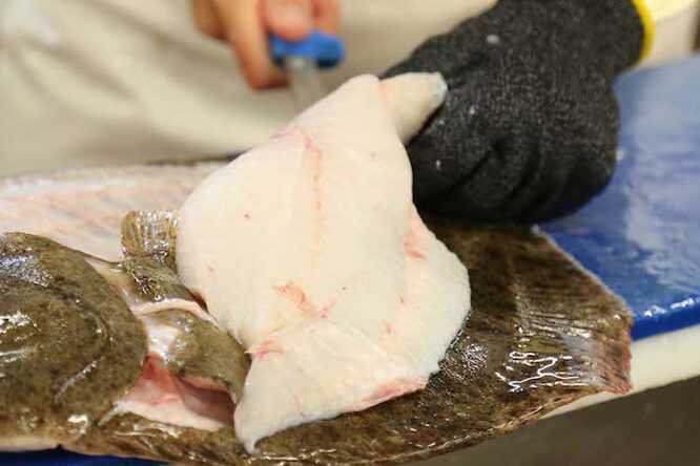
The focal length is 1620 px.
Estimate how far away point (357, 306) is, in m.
0.843
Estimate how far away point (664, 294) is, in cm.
93.3
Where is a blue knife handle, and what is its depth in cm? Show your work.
Position in the image: (309, 48)
Endpoints: (270, 47), (344, 50)
Span in pixels = √((344 − 270)² + (50 − 47)²) = 74 px
Actual span ≈ 4.9 cm
Depth = focal length × actual span ÷ span in pixels = 1620 × 4.9 ÷ 74 = 107.3 cm
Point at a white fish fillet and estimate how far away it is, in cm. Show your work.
Position in the image: (328, 260)
Endpoints: (306, 421), (350, 81)
Span in pixels = √((350 − 306)² + (421 − 81)²) = 343 px
Actual span ≈ 18.3 cm
Depth = focal length × actual span ÷ span in pixels = 1620 × 18.3 ÷ 343 = 86.4 cm
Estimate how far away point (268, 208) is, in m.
0.869
